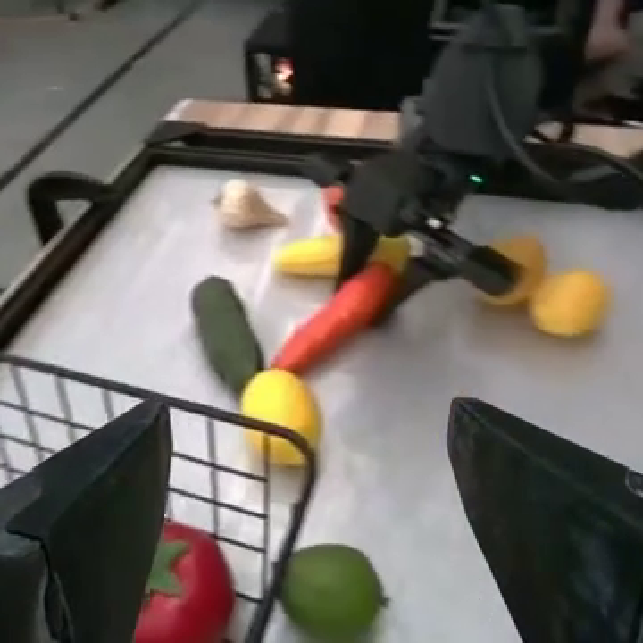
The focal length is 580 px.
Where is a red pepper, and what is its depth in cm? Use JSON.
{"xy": [350, 311], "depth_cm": 44.4}
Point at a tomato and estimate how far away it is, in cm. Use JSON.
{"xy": [188, 608], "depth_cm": 26.6}
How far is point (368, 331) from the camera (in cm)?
47.4
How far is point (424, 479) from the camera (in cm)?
37.3
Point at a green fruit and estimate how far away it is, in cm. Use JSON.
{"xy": [331, 588], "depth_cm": 28.6}
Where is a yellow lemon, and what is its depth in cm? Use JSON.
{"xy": [574, 295], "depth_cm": 42.2}
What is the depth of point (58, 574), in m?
0.062
